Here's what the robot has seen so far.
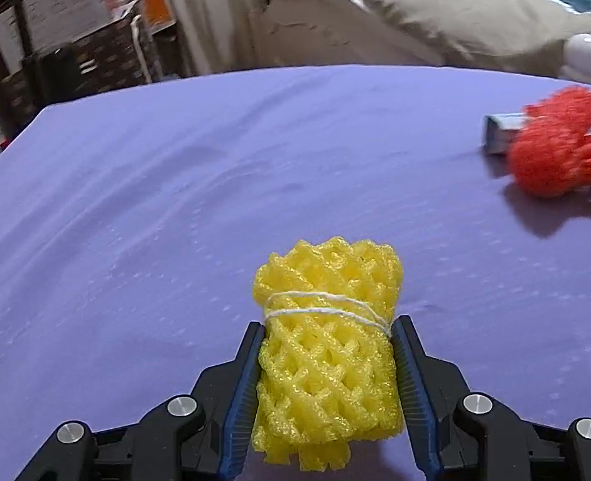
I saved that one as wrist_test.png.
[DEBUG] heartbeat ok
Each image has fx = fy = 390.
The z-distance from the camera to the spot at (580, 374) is 122 millimeters.
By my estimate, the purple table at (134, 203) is 244 millimeters from the camera.
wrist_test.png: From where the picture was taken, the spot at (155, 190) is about 250 millimeters away.
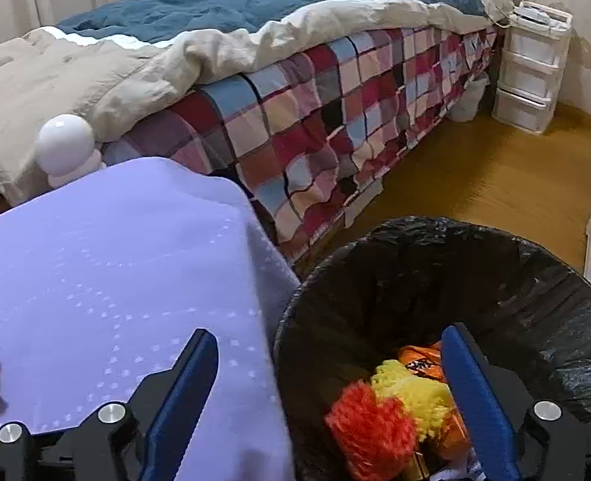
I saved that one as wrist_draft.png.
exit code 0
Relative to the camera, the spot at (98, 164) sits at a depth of 316 millimeters.
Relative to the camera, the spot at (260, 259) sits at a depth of 255 millimeters.
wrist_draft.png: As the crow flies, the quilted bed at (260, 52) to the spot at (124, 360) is 447 millimeters.
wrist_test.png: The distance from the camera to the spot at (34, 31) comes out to 704 millimeters.
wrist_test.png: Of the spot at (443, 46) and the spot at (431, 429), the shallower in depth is the spot at (431, 429).
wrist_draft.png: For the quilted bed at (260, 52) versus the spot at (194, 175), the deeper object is the quilted bed at (260, 52).
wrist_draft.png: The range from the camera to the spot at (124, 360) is 160 millimeters.
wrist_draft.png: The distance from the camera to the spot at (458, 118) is 1508 millimeters.
